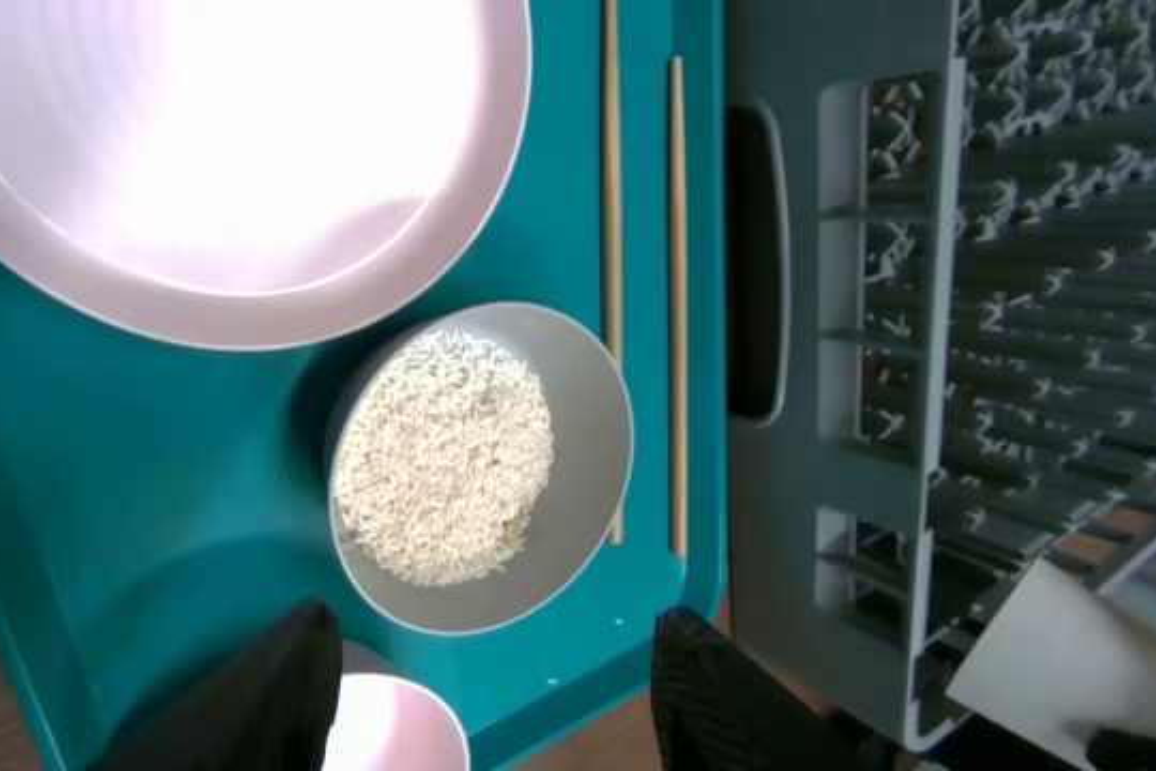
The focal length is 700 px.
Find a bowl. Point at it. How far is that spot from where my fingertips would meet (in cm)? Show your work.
Where the fingertips would meet: pixel (494, 634), depth ~ 9.5 cm
Bowl: pixel (476, 607), depth ~ 26.2 cm
Forward = object depth - fingertip depth = 26.2 - 9.5 = 16.7 cm
Right of the fingertips ~ -0.9 cm
Down from the fingertips ~ 4.9 cm
Distance = sqrt(forward**2 + right**2 + down**2) = sqrt(16.7**2 + (-0.9)**2 + 4.9**2) = 17.4 cm
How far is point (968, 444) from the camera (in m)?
0.453
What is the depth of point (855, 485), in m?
0.318
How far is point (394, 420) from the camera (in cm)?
25.5
